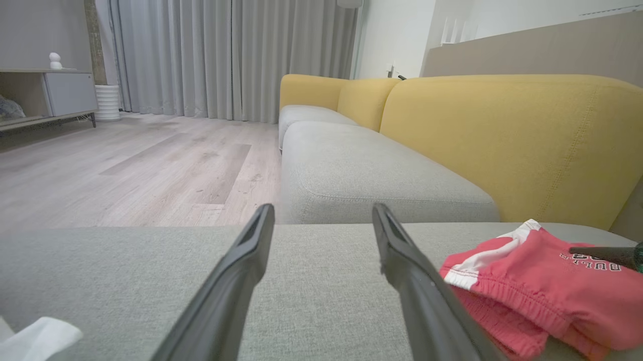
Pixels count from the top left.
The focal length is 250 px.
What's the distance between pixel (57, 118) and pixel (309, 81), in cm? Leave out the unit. 214.6
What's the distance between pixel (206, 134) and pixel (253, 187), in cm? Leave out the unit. 138.4
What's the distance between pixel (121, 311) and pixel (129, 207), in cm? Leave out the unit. 106.2
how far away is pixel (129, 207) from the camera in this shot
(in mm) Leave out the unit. 1017
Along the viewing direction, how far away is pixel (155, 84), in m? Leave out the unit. 3.004
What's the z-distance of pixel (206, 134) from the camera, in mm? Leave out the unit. 2380
